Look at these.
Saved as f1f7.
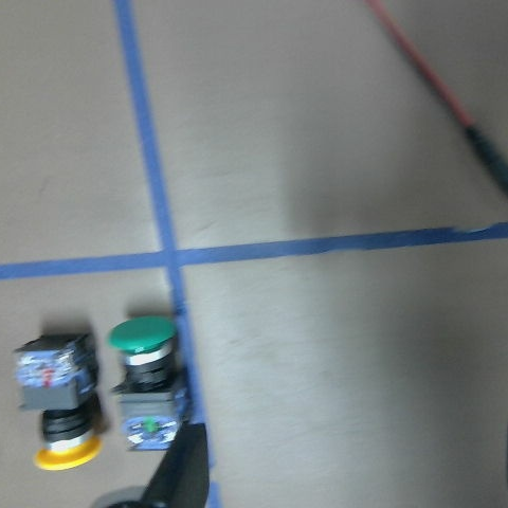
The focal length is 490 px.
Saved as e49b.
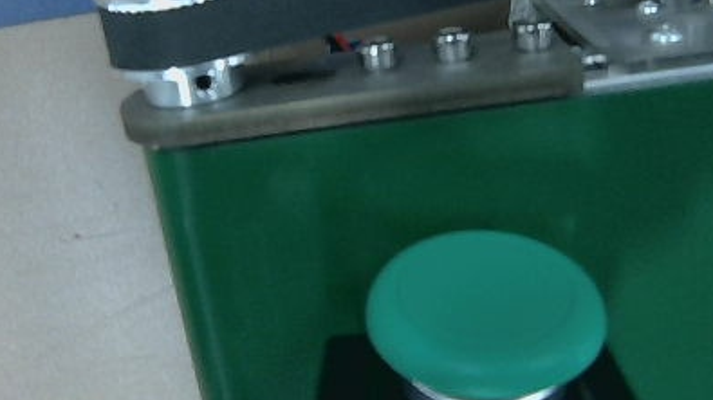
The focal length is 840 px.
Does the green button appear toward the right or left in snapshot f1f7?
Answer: Left
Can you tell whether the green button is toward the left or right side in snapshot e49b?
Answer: Right
